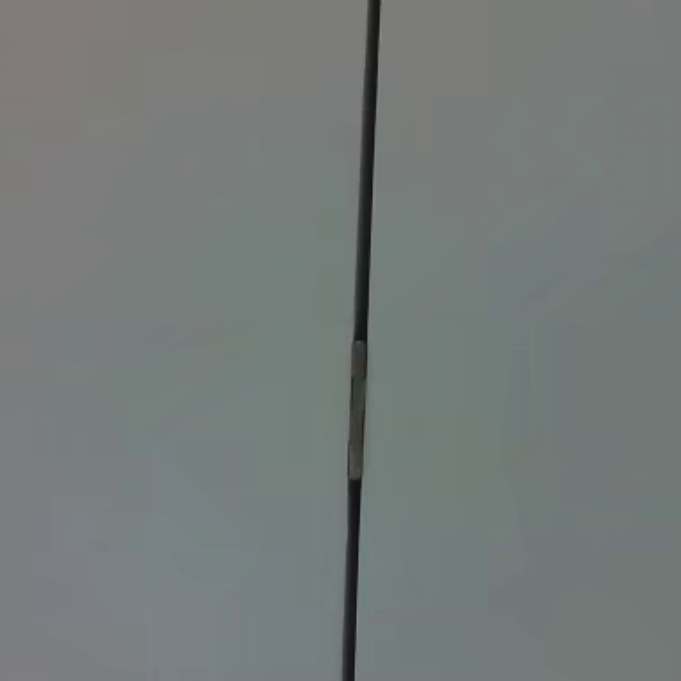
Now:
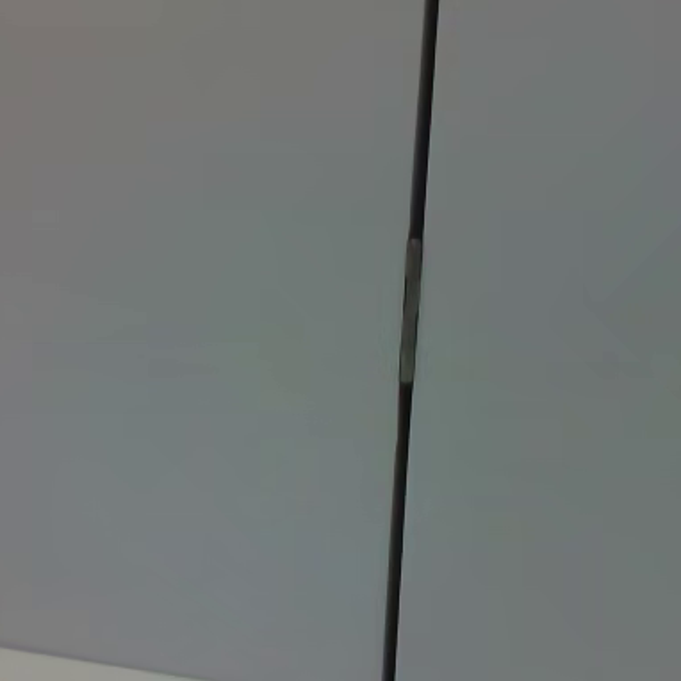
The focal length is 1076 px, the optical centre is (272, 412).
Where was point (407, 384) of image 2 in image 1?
[356, 480]
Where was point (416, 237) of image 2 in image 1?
[361, 339]
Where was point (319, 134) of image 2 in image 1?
[266, 241]
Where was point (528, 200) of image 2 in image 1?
[466, 304]
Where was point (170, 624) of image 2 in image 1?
out of view
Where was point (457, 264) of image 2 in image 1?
[400, 364]
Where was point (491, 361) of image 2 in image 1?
[436, 457]
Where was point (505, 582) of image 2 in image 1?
[457, 674]
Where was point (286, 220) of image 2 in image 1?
[235, 322]
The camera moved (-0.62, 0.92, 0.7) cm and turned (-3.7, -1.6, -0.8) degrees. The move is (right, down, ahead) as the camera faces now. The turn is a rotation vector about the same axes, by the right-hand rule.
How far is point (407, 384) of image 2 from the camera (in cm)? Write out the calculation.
Same point in image 1: (356, 480)
Lens distortion: small
Without the rotation = (356, 480) rotated by (3.7, 1.6, 0.8) degrees = (386, 412)
Parallax in y = 412 − 384 = 28 px
Pixels from centre = 412 − 412 = 0 px
Depth = (focal length × move down − pixels from centre × move ahead) ÷ parallax = (1076 × 0.92 − 0 × 0.7) ÷ 28 = (989.92 − 0) ÷ 28 = 989.92 ÷ 28 = 35.4 cm
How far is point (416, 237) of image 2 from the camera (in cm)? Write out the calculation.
Same point in image 1: (361, 339)
Lens distortion: small
Without the rotation = (361, 339) rotated by (3.7, 1.6, 0.8) degrees = (394, 270)
Parallax in y = 270 − 237 = 33 px
Pixels from centre = 270 − 412 = -142 px
Depth = (focal length × move down − pixels from centre × move ahead) ÷ parallax = (1076 × 0.92 − (-142) × 0.7) ÷ 33 = (989.92 − (-99.4)) ÷ 33 = 1089.32 ÷ 33 = 33.0 cm
